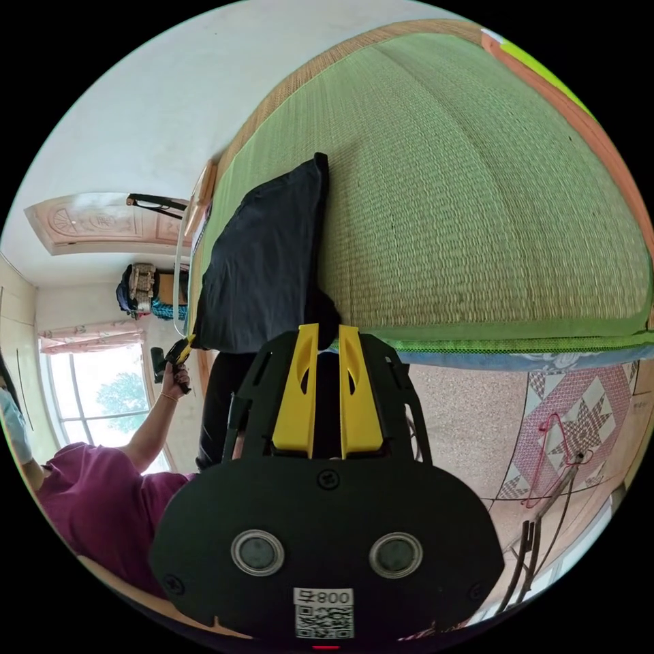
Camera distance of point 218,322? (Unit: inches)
Around 22.7in.
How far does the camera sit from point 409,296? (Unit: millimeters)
Around 199mm.
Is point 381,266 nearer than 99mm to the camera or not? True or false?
False.
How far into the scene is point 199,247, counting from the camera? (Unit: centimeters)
Around 99.5cm.
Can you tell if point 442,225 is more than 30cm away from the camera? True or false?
False.
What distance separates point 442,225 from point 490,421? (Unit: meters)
Around 0.886m.
